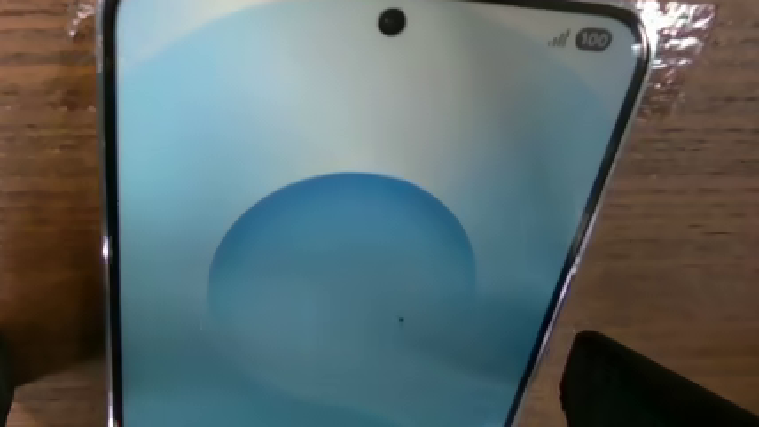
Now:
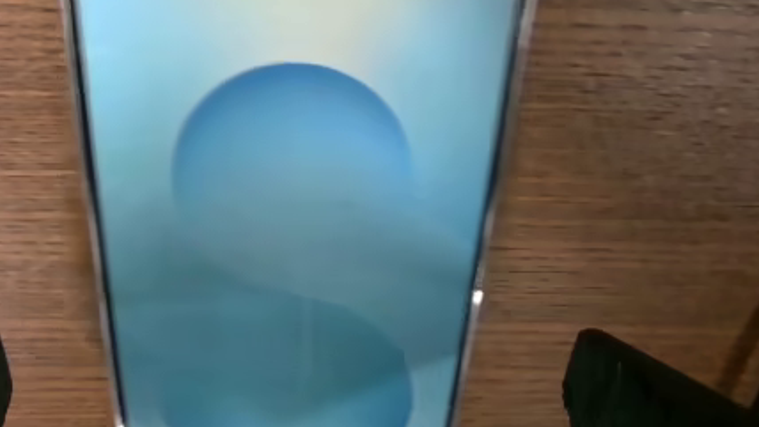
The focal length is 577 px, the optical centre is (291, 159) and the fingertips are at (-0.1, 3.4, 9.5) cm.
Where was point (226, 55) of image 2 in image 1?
[284, 161]
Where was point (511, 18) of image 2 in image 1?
[608, 144]
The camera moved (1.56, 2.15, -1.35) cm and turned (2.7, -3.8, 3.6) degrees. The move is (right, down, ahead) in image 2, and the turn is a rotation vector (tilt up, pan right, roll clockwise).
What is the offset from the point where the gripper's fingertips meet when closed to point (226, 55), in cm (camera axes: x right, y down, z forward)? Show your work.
In image 1: (284, 161)
Lens distortion: small
With the camera's turn undone = (284, 161) rotated by (-2.7, 3.8, -3.6) degrees = (323, 187)
Parallax in y = 187 - 55 = 132 px
Pixels from centre = 187 - 159 = 28 px
Depth = (focal length * move down - pixels from centre * move ahead) / parallax = (577 * 2.15 - 28 * (-1.35)) / 132 = (1240.55 - (-37.8)) / 132 = 1278.35 / 132 = 9.7 cm
Right of the camera = (x - centre x) * depth / focal length = (226 - 291) * 9.7 / 577 = -1.1 cm
Down from the camera = (y - centre y) * depth / focal length = (55 - 159) * 9.7 / 577 = -1.7 cm
From the fingertips = (right, down, depth) - fingertips = (-1.1, -1.7, 9.7) - (-0.1, 3.4, 9.5) = (-1.0, -5.1, 0.2) cm
Would closing now pinch that exact spot? no
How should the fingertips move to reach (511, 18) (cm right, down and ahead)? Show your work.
In image 1: (608, 144)
Lens distortion: small
With the camera's turn undone = (608, 144) rotated by (-2.7, 3.8, -3.6) degrees = (659, 149)
Parallax in x = 659 - 511 = 148 px
Pixels from centre = 659 - 291 = 368 px
Depth = (focal length * move right - pixels from centre * move ahead) / parallax = (577 * 1.56 - 368 * (-1.35)) / 148 = (900.12 - (-496.8)) / 148 = 1396.92 / 148 = 9.4 cm
Right of the camera = (x - centre x) * depth / focal length = (511 - 291) * 9.4 / 577 = 3.6 cm
Down from the camera = (y - centre y) * depth / focal length = (18 - 159) * 9.4 / 577 = -2.3 cm
From the fingertips = (right, down, depth) - fingertips = (3.6, -2.3, 9.4) - (-0.1, 3.4, 9.5) = (3.7, -5.7, -0.1) cm
Would closing now pinch that exact spot? no
